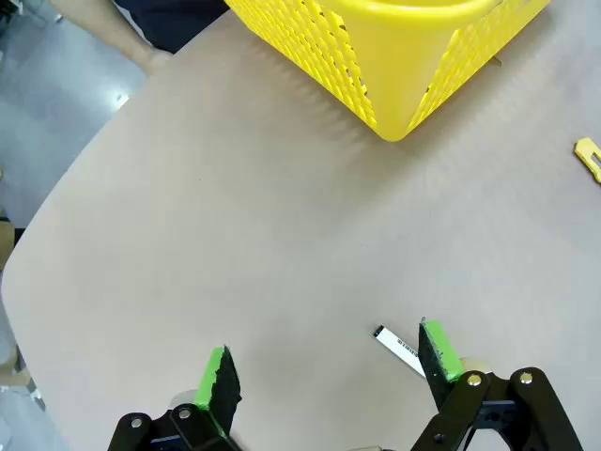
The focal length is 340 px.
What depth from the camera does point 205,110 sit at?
11.34 inches

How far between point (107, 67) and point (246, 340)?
1870 millimetres

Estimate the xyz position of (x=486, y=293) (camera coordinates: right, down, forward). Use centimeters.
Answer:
(13.8, 4.7, 22.1)

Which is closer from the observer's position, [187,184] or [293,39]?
[293,39]

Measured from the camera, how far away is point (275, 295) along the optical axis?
0.828 ft

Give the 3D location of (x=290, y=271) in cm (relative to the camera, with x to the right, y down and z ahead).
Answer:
(-0.7, 3.1, 25.3)

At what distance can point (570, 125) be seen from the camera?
221mm

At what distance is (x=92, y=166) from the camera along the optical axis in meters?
0.31

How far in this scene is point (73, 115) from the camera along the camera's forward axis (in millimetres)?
1498

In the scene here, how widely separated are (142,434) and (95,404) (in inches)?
11.22

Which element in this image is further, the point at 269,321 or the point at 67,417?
the point at 67,417

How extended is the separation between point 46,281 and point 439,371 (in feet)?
1.28

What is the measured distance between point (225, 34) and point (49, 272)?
0.32 metres

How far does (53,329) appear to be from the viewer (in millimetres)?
296

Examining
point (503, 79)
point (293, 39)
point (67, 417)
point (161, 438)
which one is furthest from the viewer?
point (67, 417)

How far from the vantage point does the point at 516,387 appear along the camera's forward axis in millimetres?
79

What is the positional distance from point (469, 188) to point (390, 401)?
0.559ft

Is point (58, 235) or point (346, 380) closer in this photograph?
point (346, 380)

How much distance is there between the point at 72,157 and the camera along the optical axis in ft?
4.75

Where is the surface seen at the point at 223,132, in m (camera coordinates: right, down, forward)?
(-0.066, -0.083, 0.281)

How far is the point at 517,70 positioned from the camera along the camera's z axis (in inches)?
9.29

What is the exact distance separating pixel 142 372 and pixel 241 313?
0.12 meters

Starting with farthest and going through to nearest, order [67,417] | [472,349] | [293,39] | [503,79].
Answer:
[67,417]
[503,79]
[472,349]
[293,39]
